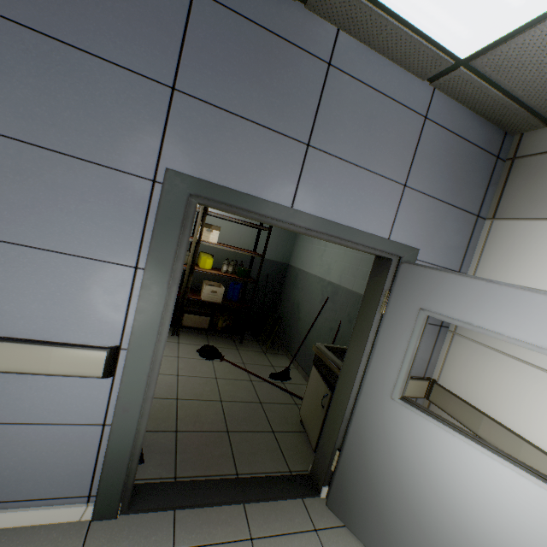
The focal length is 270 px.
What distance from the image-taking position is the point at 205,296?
4.66m

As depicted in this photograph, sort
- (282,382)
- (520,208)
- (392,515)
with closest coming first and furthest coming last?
(392,515) < (520,208) < (282,382)

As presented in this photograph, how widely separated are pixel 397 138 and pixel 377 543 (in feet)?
9.25

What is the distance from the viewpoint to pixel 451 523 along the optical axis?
163 cm

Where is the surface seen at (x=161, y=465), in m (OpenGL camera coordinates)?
(-0.90, -1.55, -2.20)

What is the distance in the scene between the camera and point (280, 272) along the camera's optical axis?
5.88 m

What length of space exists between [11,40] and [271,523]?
3.15 meters

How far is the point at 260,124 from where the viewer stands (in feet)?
5.28

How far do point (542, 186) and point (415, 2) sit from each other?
158 centimetres

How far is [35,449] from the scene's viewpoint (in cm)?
155

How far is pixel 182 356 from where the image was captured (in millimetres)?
4035

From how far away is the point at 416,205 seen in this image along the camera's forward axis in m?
2.07

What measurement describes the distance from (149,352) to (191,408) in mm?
1679

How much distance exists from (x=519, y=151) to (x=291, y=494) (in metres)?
3.31

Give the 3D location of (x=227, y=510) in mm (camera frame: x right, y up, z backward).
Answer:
(-332, -1720, -1983)

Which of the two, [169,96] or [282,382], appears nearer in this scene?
[169,96]

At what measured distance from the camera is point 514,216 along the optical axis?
2.12 metres

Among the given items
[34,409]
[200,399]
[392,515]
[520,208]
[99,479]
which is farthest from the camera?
[200,399]

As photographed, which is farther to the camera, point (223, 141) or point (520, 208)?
point (520, 208)

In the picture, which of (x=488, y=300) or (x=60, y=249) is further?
(x=488, y=300)

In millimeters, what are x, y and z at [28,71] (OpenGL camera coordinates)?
(-1120, 925, -1251)

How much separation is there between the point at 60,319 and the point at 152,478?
1458mm

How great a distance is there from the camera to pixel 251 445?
2.66 m
